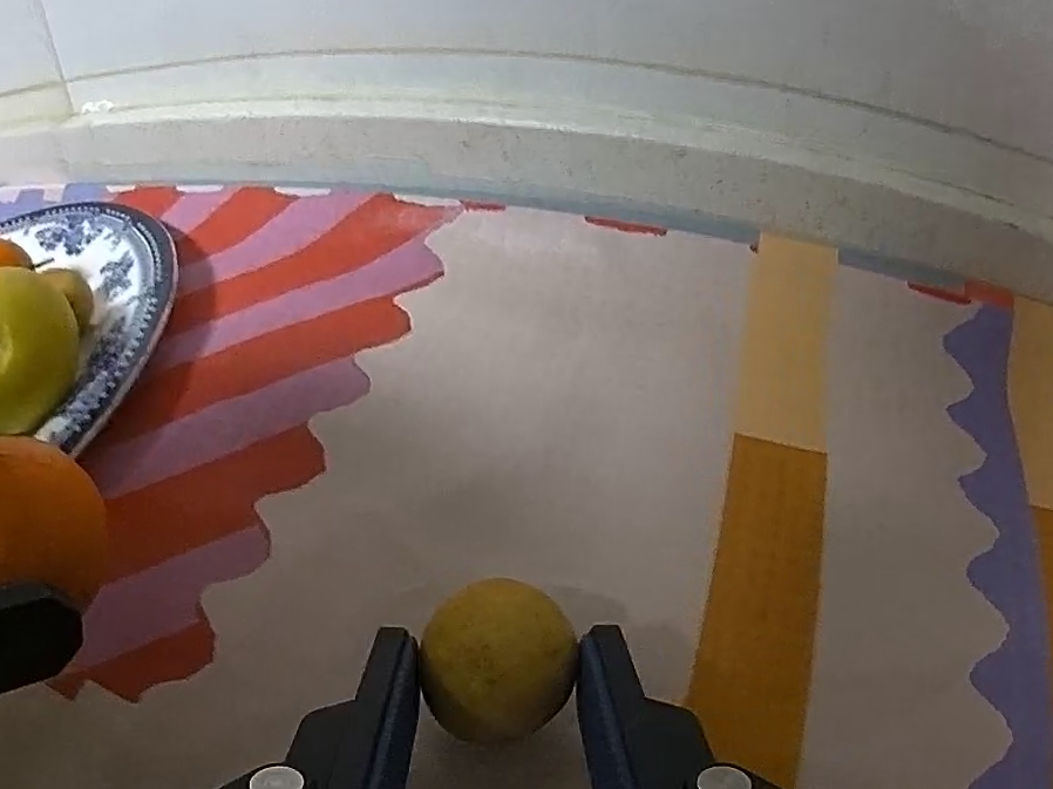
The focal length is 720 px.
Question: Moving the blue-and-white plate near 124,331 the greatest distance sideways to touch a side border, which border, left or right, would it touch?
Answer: right

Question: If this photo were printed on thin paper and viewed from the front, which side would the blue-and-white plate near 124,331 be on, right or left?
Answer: left

